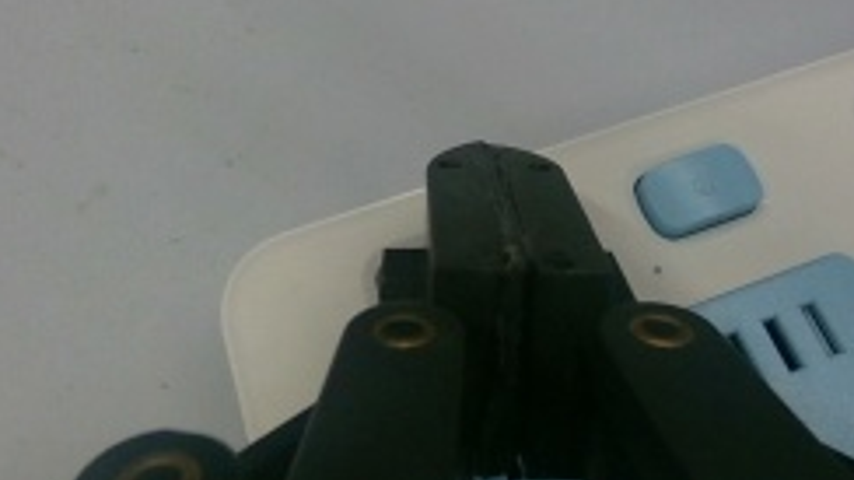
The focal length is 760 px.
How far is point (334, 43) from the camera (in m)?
0.165
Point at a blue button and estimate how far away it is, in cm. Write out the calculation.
Position in the image: (698, 190)
Opposite edges: (645, 210), (750, 172)
Apparent size = sqrt((750 - 645)^2 + (210 - 172)^2) = 112 px
Real size ≈ 1.8 cm
Depth = focal length * real size / apparent size = 760 * 1.8 / 112 = 12.2 cm
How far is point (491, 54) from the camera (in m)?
0.165
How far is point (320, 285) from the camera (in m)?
0.111
